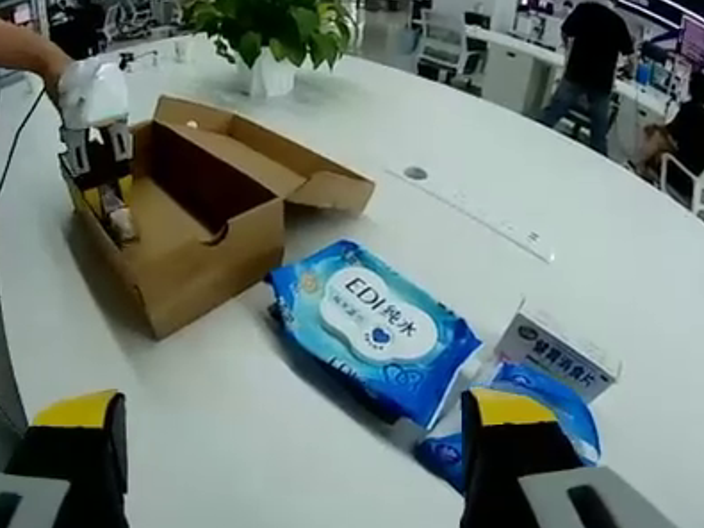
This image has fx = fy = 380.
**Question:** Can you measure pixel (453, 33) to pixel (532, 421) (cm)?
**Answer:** 350.7cm.

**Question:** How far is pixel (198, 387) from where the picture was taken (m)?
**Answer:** 0.279m.

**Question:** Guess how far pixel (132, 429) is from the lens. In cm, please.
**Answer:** 23.8cm.

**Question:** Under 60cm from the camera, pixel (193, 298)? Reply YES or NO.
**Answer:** YES.

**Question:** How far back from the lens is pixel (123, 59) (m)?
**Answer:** 1.039m.

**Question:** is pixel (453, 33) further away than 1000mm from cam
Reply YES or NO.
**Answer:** YES.

